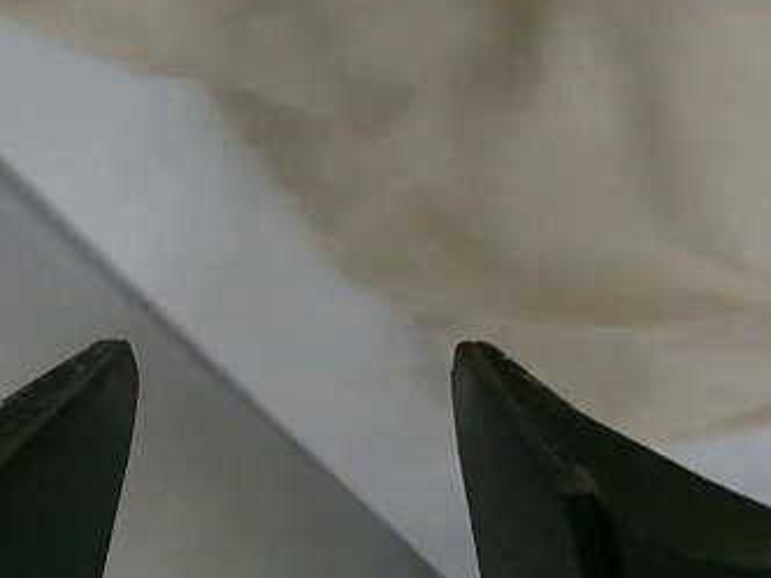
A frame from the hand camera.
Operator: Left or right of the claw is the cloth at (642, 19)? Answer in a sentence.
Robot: Relative to the end effector, the cloth at (642, 19) falls on the right.
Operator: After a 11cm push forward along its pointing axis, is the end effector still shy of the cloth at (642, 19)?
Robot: no
